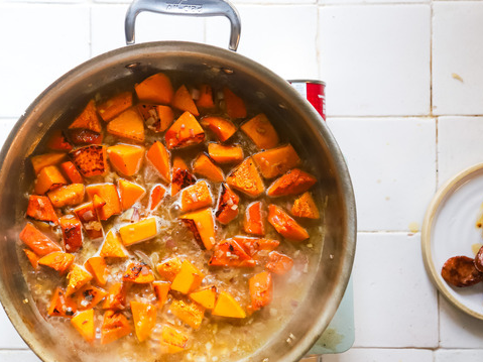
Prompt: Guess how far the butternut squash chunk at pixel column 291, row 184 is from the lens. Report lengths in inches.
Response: 21.6

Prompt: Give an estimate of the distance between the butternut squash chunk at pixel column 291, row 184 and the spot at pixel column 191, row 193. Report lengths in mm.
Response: 77

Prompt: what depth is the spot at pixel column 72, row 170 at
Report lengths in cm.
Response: 54.9

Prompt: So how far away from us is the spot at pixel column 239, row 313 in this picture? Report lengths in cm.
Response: 54.5

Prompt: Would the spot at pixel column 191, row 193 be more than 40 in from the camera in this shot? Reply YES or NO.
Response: NO.

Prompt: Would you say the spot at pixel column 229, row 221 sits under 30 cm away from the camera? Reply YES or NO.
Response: NO.

